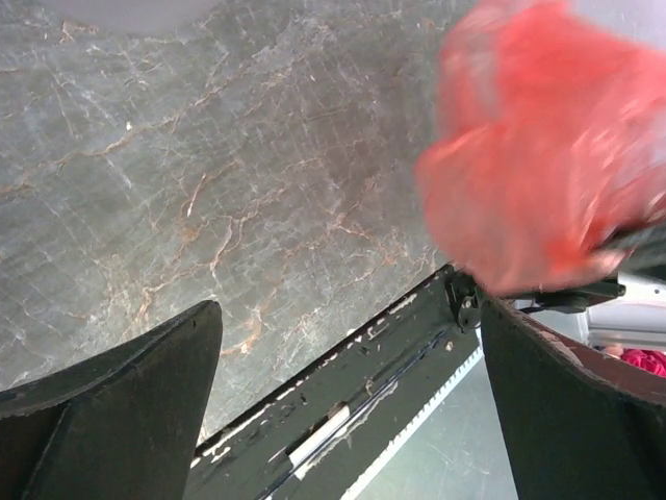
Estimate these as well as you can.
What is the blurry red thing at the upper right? It looks like a crinkled, shiny red piece of plastic, possibly a wrapper or bag.
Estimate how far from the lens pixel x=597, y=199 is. 20.6 cm
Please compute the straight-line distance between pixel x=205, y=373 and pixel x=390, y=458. 35.3 cm
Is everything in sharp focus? No, some nearby things are blurry.
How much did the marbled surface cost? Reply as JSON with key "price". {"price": "can't tell from the photo"}
